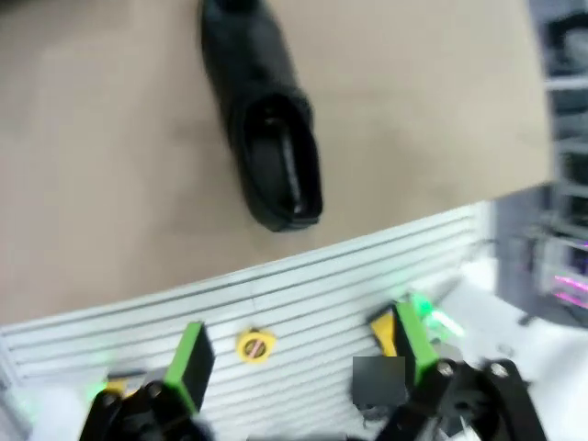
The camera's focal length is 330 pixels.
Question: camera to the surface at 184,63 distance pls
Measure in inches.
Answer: 11.9 inches or so.

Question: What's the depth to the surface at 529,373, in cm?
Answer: I'd say 40.5 centimetres.

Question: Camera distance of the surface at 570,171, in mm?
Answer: It's about 1773 millimetres away.

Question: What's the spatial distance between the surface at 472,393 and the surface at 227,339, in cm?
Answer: Around 49.9 centimetres, point to point.

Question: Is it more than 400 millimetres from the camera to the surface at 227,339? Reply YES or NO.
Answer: YES

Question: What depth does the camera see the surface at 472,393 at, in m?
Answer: Its depth is about 0.085 metres.

